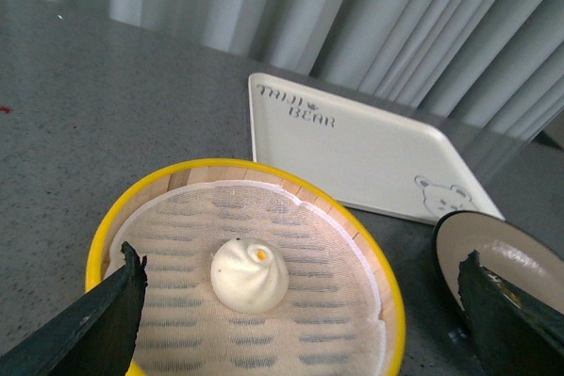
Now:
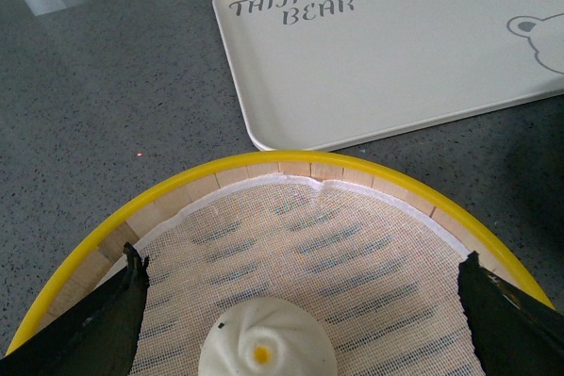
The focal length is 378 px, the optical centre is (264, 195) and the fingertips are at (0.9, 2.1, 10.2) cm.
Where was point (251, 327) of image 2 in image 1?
[257, 243]
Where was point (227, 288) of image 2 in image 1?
[229, 234]
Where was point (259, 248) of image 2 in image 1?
[252, 222]
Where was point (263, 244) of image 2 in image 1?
[255, 221]
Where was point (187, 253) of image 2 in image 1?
[208, 207]
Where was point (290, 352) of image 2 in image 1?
[274, 261]
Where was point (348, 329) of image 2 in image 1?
[292, 279]
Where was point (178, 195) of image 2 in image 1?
[221, 171]
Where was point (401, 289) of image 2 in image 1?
[324, 272]
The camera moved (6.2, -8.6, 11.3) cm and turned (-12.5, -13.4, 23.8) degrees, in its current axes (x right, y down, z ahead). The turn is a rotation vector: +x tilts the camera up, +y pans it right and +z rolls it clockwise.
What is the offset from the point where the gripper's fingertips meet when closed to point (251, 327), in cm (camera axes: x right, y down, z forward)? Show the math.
Match in image 1: (257, 243)
Lens distortion: small
Corrected for the turn = (257, 243) rotated by (12.5, 13.4, -23.8) degrees = (348, 142)
Shift in y = 142 - 327 = -185 px
Pixels from centre = 142 - 195 = -53 px
Depth = (focal length * move down - pixels from centre * move ahead) / shift = (378 * (-8.6) - (-53) * 11.3) / (-185) = (-3250.8 - (-598.9)) / (-185) = -2651.9 / (-185) = 14.3 cm
Right of the camera = (x - centre x) * depth / focal length = (251 - 264) * 14.3 / 378 = -0.5 cm
Down from the camera = (y - centre y) * depth / focal length = (327 - 195) * 14.3 / 378 = 5.0 cm
From the fingertips = (right, down, depth) - fingertips = (-0.5, 5.0, 14.3) - (0.9, 2.1, 10.2) = (-1.4, 2.9, 4.1) cm
Between the fingers? no
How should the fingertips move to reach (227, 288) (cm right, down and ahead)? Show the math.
Match in image 1: (229, 234)
Lens distortion: small
Corrected for the turn = (229, 234) rotated by (12.5, 13.4, -23.8) degrees = (317, 146)
Shift in y = 146 - 288 = -142 px
Pixels from centre = 146 - 195 = -49 px
Depth = (focal length * move down - pixels from centre * move ahead) / shift = (378 * (-8.6) - (-49) * 11.3) / (-142) = (-3250.8 - (-553.7)) / (-142) = -2697.1 / (-142) = 19.0 cm
Right of the camera = (x - centre x) * depth / focal length = (227 - 264) * 19.0 / 378 = -1.9 cm
Down from the camera = (y - centre y) * depth / focal length = (288 - 195) * 19.0 / 378 = 4.7 cm
From the fingertips = (right, down, depth) - fingertips = (-1.9, 4.7, 19.0) - (0.9, 2.1, 10.2) = (-2.8, 2.6, 8.8) cm
Between the fingers? no
